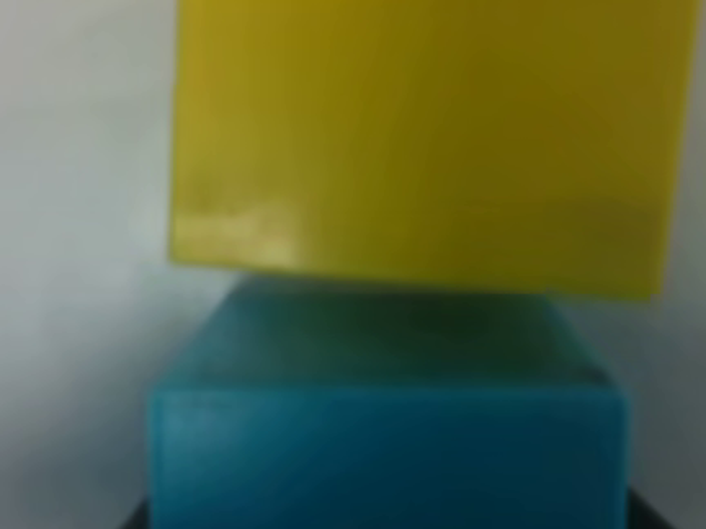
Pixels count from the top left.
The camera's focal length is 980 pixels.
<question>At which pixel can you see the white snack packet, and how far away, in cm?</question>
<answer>I don't see a white snack packet.</answer>
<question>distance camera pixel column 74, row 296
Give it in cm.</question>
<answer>approximately 12.3 cm</answer>
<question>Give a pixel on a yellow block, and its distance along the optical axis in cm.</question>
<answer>column 443, row 72, 8.6 cm</answer>
